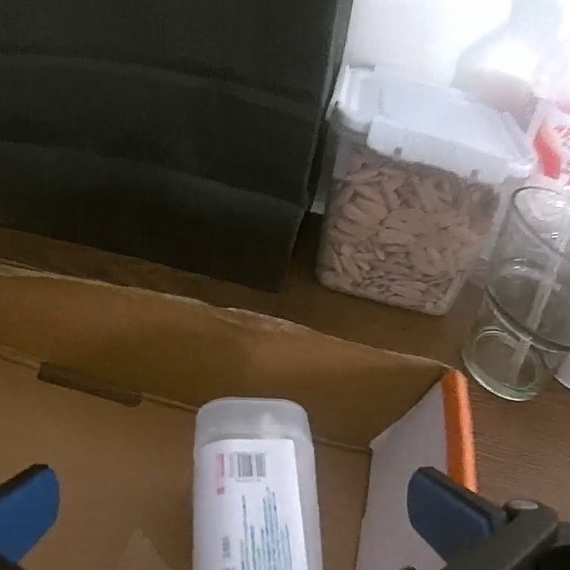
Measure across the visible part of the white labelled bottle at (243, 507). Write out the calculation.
Real span ≈ 4.1 cm
Edges: (193, 507), (318, 507)
Span in the image = 318 − 193 = 125 px
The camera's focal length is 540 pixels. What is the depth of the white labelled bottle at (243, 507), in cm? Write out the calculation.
Depth = focal length × real span / span in the image = 540 × 4.1 / 125 = 17.7 cm
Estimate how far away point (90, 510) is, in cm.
22.4
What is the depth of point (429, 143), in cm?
25.3
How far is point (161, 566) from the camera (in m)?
0.21
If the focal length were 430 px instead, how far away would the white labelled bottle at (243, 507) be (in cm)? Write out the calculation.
Depth = focal length × real span / span in the image = 430 × 4.1 / 125 = 14.1 cm
